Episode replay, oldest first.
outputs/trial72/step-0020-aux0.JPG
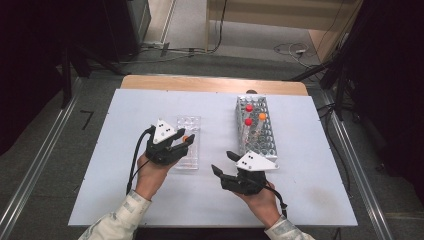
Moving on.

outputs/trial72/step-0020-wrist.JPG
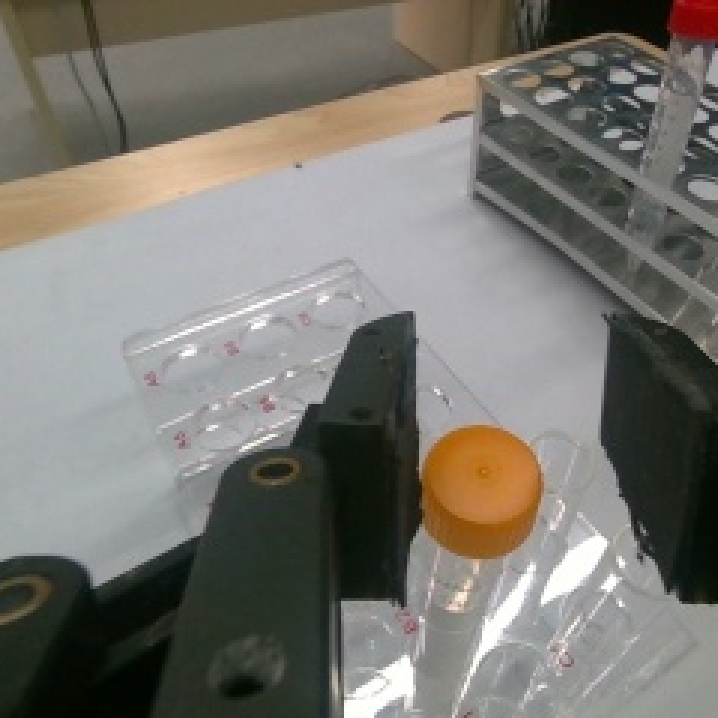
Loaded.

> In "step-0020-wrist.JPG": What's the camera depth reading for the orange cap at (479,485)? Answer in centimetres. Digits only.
10.7
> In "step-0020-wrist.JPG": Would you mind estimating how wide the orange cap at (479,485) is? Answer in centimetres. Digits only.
2.0
